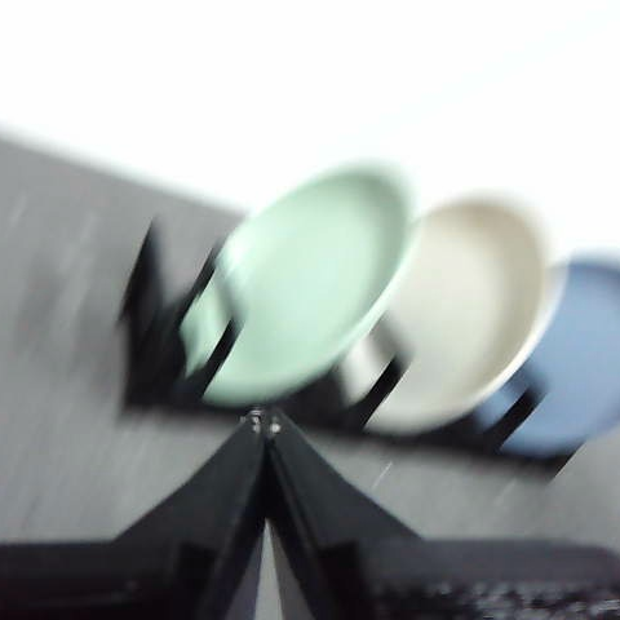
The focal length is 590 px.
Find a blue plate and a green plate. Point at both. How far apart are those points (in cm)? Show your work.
Blue plate: at (598, 362), depth ≈ 52.1 cm
Green plate: at (309, 265), depth ≈ 45.4 cm
Difference in the image plane ≈ 27.2 cm
Depth difference = 52.1 − 45.4 = 6.7 cm
Straight-line distance = √(difference in the image plane² + depth difference²) = √(27.2² + 6.7²) = 28.0 cm
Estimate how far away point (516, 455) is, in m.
0.51
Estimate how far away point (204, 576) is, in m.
0.07
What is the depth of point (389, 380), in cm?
43.9
